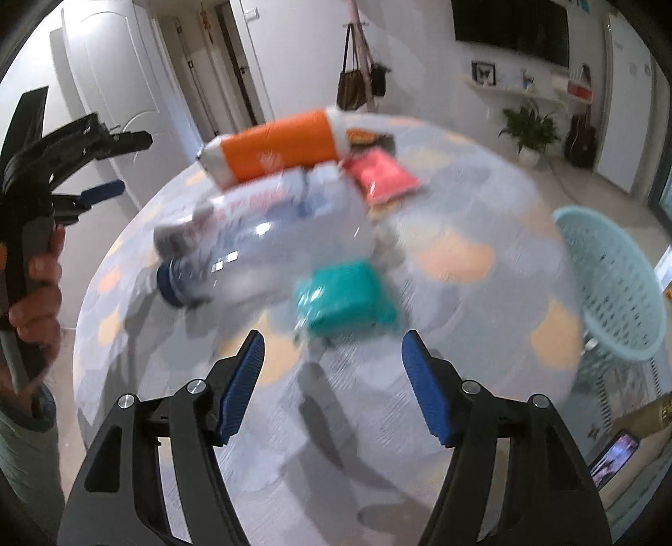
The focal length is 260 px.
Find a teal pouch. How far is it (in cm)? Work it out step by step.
Pixel: (345, 298)
Endpoints: (296, 305), (388, 293)
Apparent span = sqrt((388 - 296)^2 + (305 - 293)^2) = 93 px
Physical span: about 5.2 cm
Distance from the camera = focal length * physical span / apparent span = 260 * 5.2 / 93 = 14.5 cm
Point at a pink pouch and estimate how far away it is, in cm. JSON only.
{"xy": [382, 177], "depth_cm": 20.8}
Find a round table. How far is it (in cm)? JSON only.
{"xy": [490, 339], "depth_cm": 12.6}
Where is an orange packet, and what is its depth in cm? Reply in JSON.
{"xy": [281, 147], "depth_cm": 18.5}
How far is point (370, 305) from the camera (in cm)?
13.5
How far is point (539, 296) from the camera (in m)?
0.132
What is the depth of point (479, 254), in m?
0.163
